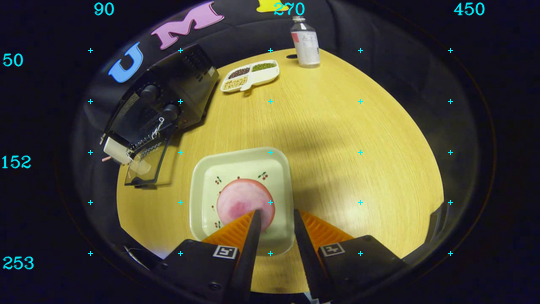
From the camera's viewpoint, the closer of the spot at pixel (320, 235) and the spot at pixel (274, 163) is the spot at pixel (320, 235).
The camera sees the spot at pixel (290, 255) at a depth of 13.2 centimeters.
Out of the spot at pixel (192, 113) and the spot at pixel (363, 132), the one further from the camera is the spot at pixel (192, 113).
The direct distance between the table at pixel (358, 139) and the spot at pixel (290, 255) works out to 20.1 centimeters.
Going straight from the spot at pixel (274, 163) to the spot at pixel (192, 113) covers 20.5 centimeters.
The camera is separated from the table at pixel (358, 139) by 16.7 centimeters.
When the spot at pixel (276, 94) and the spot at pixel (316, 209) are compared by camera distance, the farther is the spot at pixel (276, 94).
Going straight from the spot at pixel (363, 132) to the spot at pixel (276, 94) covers 17.9 centimeters.
